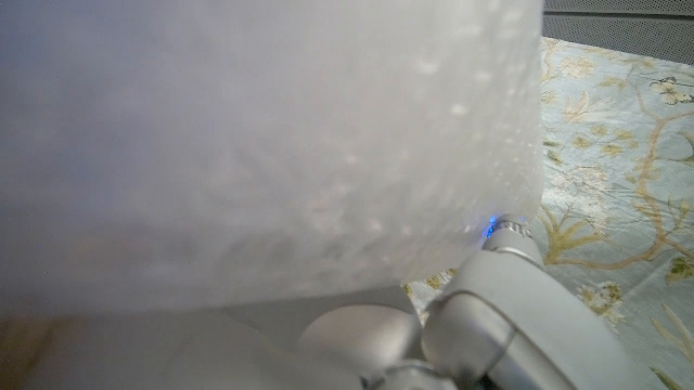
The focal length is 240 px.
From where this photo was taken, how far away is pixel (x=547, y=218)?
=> 18.7 inches
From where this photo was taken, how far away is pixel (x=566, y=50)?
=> 26.7 inches
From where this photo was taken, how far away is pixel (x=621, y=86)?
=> 22.4 inches
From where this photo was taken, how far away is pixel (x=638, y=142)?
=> 19.6 inches
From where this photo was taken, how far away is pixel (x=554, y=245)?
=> 17.8 inches
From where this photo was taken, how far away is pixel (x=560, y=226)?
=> 18.1 inches
